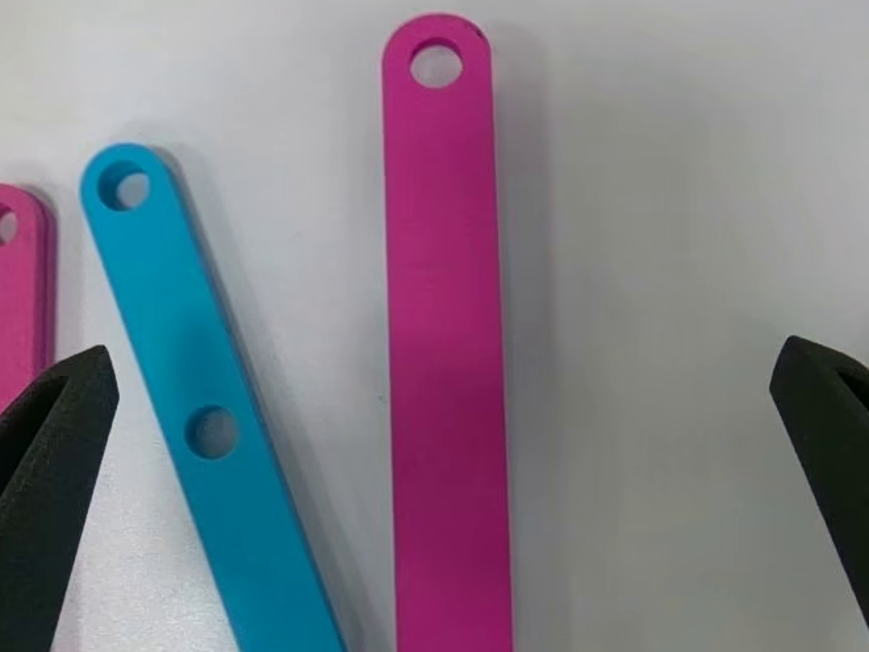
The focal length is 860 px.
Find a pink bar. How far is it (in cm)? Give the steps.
Location: (439, 118)
Edge pixels: (391, 389), (503, 387)
Apparent size = √((503 − 391)² + (389 − 387)²) = 112 px
Physical size ≈ 1.9 cm
Depth = focal length × physical size / apparent size = 860 × 1.9 / 112 = 14.6 cm
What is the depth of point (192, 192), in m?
0.170
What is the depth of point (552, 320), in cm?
15.9
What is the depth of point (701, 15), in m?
0.162
